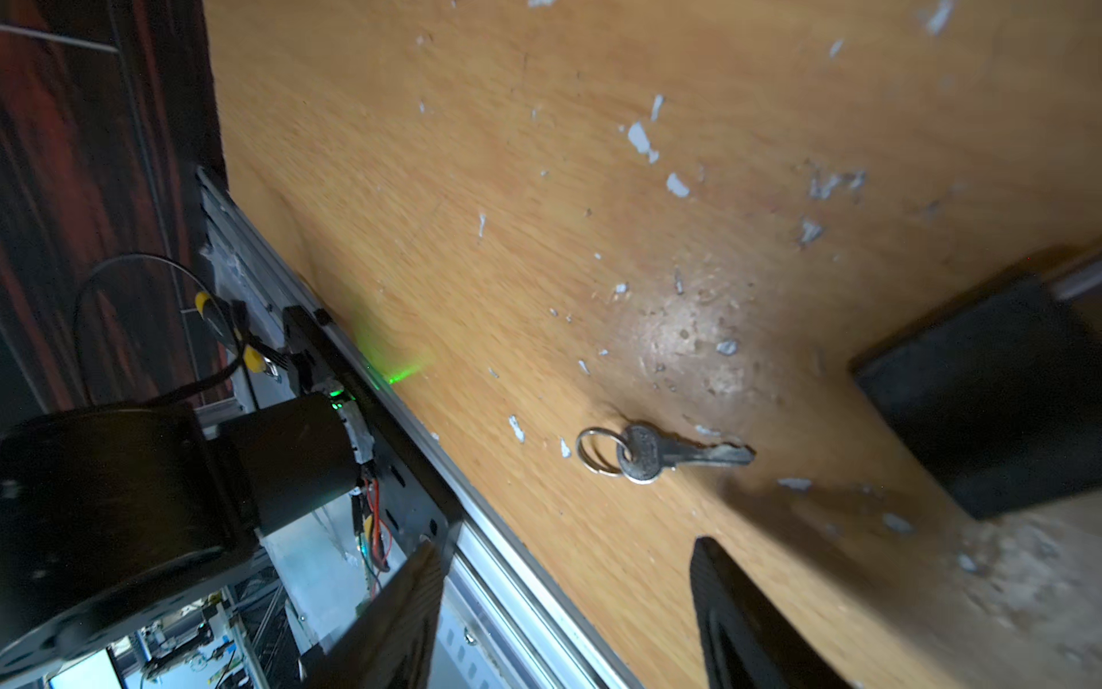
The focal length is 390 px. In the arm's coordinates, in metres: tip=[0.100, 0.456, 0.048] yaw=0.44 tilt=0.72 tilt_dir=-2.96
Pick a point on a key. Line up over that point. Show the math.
Key: pixel (656, 451)
Where the gripper would land: (636, 480)
Error right in the image ≈ 0.006 m
Error up in the image ≈ 0.013 m
Image right, in the arm's axes = (cos(yaw), sin(yaw)) = (cos(0.44), sin(0.44)) = (0.905, 0.426)
Image up, in the arm's axes = (-sin(yaw), cos(yaw)) = (-0.426, 0.905)
Move = error right × image right + error up × image up = 0.006 × (0.905, 0.426) + 0.013 × (-0.426, 0.905) = (0.000, 0.014) m
Target = tip + move = (0.100, 0.456) + (0.000, 0.014) = (0.100, 0.470) m
Distance to move = √(0.000² + 0.014²) = 0.014 m
Lined up before moving (within 0.02 m)? 0.014 < 0.02, so yes
